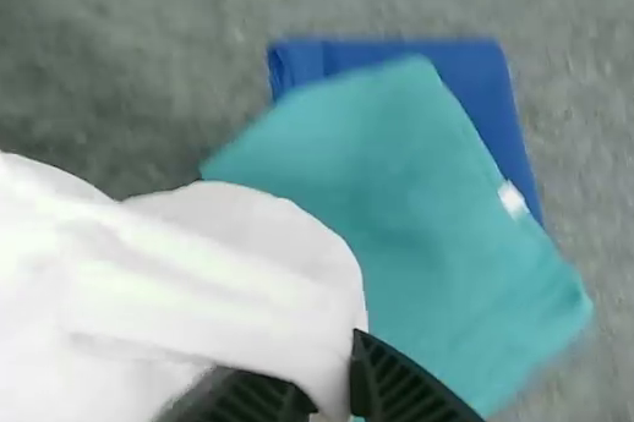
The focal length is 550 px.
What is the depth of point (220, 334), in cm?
12.0
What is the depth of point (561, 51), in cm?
36.3
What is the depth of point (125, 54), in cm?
27.4
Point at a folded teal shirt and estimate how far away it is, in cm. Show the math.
Position in the image: (430, 203)
Edge pixels: (293, 94), (540, 363)
Span in pixels = √((540 - 293)² + (363 - 94)²) = 365 px
Real span ≈ 17.5 cm
Depth = focal length × real span / span in pixels = 550 × 17.5 / 365 = 26.4 cm
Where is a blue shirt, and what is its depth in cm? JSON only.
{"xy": [479, 80], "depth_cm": 31.5}
